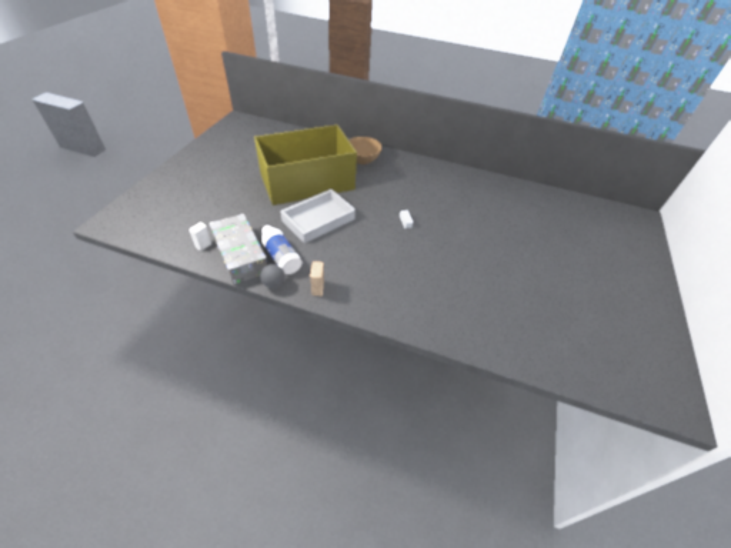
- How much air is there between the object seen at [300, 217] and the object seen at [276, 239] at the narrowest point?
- 0.046 m
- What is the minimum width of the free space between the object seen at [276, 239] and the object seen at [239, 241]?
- 0.019 m
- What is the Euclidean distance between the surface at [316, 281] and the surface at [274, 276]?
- 0.105 m
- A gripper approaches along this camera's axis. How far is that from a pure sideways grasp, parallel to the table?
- 48°
